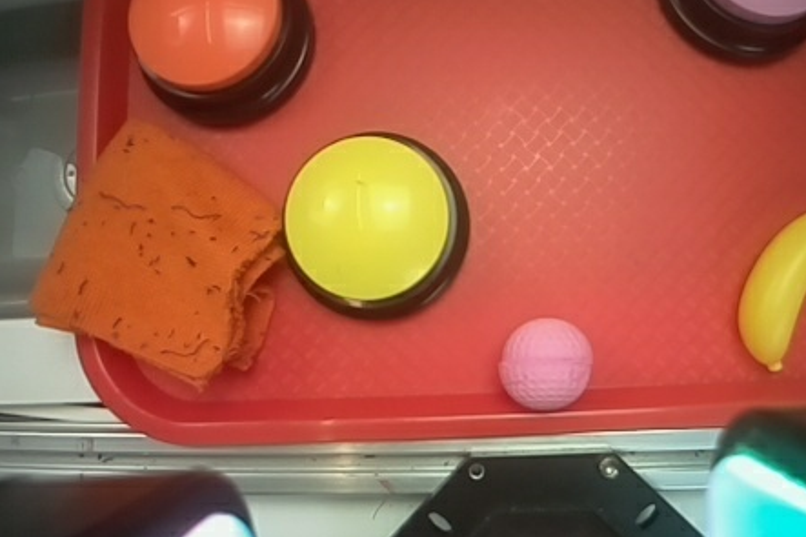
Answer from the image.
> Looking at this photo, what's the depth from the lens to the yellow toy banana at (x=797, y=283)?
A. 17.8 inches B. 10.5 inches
B
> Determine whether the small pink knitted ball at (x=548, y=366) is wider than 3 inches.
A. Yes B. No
B
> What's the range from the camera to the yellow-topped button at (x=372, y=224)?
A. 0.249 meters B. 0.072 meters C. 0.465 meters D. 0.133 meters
A
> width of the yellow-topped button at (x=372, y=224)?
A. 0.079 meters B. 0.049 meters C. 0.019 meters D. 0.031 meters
A
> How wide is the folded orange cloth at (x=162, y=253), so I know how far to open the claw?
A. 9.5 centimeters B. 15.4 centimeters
A
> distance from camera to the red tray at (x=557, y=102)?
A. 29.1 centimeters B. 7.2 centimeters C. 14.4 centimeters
A
